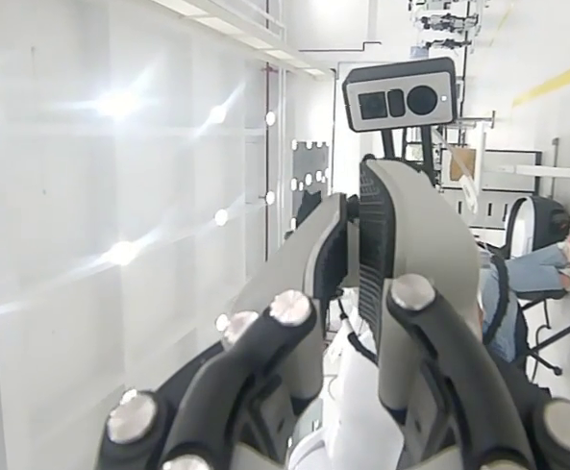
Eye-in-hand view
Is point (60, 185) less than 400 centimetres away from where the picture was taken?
no
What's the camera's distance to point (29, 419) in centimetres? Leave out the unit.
464
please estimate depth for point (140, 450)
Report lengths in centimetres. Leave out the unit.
8
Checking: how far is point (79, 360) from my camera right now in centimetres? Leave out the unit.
507
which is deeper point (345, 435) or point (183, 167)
point (183, 167)
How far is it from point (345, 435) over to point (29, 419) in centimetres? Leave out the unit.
511
